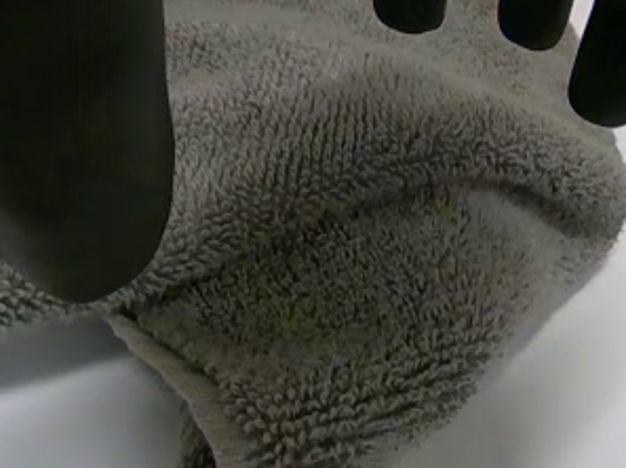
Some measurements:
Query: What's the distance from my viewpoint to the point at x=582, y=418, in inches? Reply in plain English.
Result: In this image, the depth of the point at x=582, y=418 is roughly 8.9 inches.
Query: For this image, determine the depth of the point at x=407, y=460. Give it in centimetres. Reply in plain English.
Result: Seen from the camera, the point at x=407, y=460 lies at a depth of 19.6 centimetres.
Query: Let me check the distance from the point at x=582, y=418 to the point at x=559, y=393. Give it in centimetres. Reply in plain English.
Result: Between the point at x=582, y=418 and the point at x=559, y=393, the distance is 0.9 centimetres.
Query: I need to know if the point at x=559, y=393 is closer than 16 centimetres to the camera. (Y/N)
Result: N
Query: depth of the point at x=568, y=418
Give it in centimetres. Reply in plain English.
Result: The depth of the point at x=568, y=418 is 22.5 centimetres.
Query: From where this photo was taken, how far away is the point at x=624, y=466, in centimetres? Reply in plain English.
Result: In this image, the depth of the point at x=624, y=466 is roughly 21.9 centimetres.
